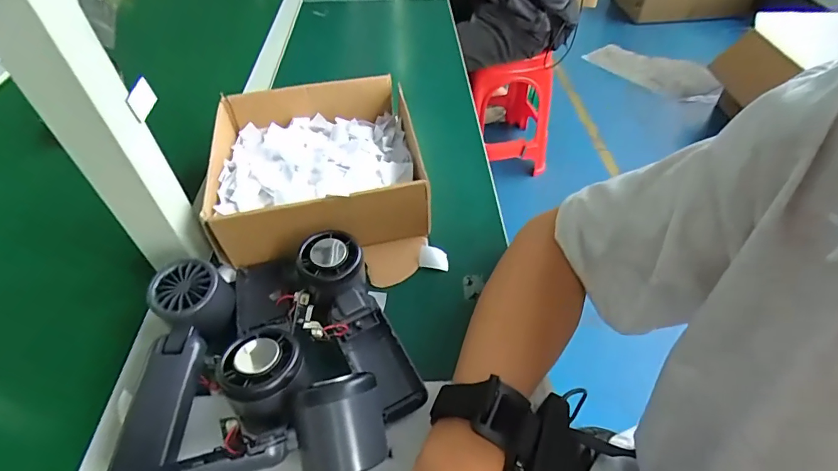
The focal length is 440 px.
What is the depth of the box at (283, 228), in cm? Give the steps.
Edges: (202, 194), (431, 194)
Actual size ≈ 24.6 cm
Size in pixels = 431 - 202 = 229 px
Distance = focal length · actual size / size in pixels = 440 · 24.6 / 229 = 47.3 cm
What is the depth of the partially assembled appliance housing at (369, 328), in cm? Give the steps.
Edges: (316, 233), (401, 418)
Actual size ≈ 16.5 cm
Size in pixels = √((401 - 316)² + (418 - 233)²) = 204 px
Distance = focal length · actual size / size in pixels = 440 · 16.5 / 204 = 35.6 cm
